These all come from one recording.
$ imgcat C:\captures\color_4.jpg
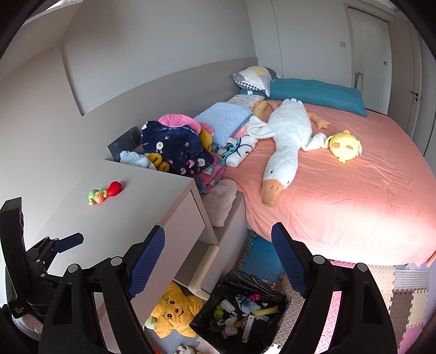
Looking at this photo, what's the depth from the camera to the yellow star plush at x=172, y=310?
659 millimeters
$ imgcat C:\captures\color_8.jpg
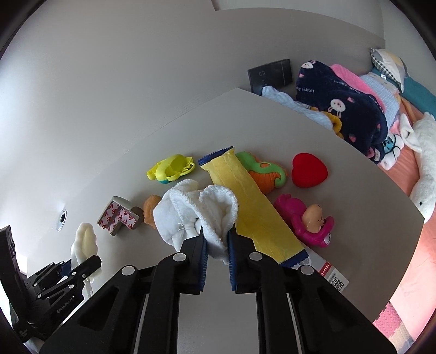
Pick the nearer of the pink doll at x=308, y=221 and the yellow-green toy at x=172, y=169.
the pink doll
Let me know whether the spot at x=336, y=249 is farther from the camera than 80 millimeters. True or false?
true
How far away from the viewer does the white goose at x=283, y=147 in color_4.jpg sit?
738 millimeters
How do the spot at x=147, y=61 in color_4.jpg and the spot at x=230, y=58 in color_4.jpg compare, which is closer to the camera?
the spot at x=147, y=61 in color_4.jpg
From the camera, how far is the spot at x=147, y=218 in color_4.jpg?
318 millimeters
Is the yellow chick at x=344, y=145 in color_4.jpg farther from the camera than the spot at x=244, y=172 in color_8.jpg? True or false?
true
